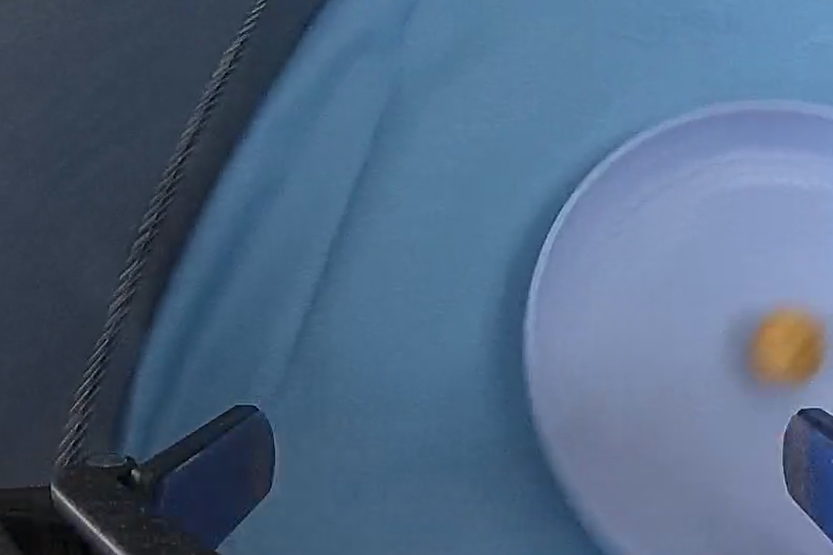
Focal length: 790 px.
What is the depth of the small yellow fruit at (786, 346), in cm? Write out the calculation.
Real span ≈ 2.5 cm
Edges: (784, 385), (789, 309)
Span in the image = sqrt((789 - 784)^2 + (385 - 309)^2) = 76 px
Depth = focal length * real span / span in the image = 790 * 2.5 / 76 = 26.0 cm
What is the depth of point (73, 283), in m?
0.207
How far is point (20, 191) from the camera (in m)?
0.182
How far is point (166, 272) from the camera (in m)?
0.257
